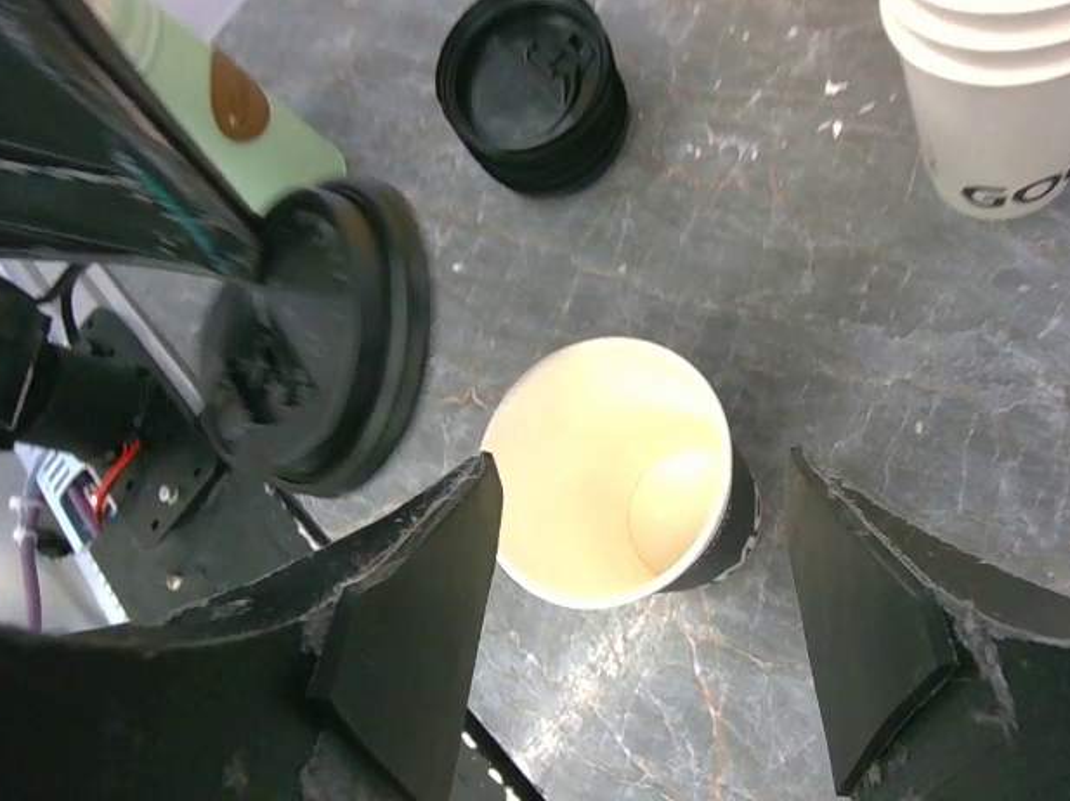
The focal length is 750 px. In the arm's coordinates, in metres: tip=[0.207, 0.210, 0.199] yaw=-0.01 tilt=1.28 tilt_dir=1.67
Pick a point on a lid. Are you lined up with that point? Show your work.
Lid: pixel (323, 358)
Where the gripper would land if it went straight down: (802, 581)
Offset right in the picture ≈ -0.086 m
Offset up in the picture ≈ 0.037 m
Picture right, in the arm's axes = (cos(yaw), sin(yaw)) = (cos(-0.01), sin(-0.01)) = (1.000, -0.010)
Picture up, in the arm's axes = (-sin(yaw), cos(yaw)) = (0.010, 1.000)
Move = offset right × picture right + offset up × picture up = -0.086 × (1.000, -0.010) + 0.037 × (0.010, 1.000) = (-0.086, 0.038) m
New position = tip + move = (0.207, 0.210) + (-0.086, 0.038) = (0.121, 0.248) m
Length of the move = √((-0.086)² + 0.038²) = 0.094 m
Lined up (within 0.02 m)? 0.094 ≥ 0.02, so no
